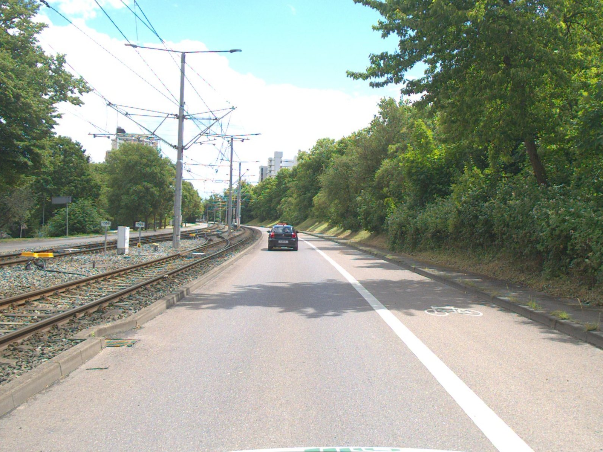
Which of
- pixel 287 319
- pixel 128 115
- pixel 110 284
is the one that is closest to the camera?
pixel 287 319

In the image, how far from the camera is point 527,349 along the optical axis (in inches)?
298

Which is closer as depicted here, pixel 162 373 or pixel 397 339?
pixel 162 373

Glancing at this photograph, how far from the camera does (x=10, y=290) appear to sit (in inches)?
494

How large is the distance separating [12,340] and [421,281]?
36.9ft

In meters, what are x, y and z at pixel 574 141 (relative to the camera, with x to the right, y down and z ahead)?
(6.61, -1.96, 14.51)

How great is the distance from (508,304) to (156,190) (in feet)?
222

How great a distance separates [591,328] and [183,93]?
29919 millimetres

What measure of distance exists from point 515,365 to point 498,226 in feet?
37.8

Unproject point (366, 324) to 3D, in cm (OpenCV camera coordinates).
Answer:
(102, 148, 955)

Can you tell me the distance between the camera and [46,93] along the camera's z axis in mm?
33718

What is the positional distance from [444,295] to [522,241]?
326 centimetres

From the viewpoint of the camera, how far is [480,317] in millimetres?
10154

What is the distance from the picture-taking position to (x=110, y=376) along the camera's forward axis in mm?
6170

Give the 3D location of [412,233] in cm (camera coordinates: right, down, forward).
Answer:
(517, 32, 2811)

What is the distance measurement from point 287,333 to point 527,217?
29.3ft

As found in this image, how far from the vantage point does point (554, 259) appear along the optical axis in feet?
45.6

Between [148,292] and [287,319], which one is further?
[148,292]

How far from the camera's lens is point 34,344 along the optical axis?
7.62 m

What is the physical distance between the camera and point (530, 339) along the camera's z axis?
8202 millimetres

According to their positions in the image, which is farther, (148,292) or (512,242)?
(512,242)

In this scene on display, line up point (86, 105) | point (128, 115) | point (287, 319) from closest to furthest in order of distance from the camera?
point (287, 319) < point (128, 115) < point (86, 105)

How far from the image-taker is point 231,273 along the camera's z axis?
18.4m
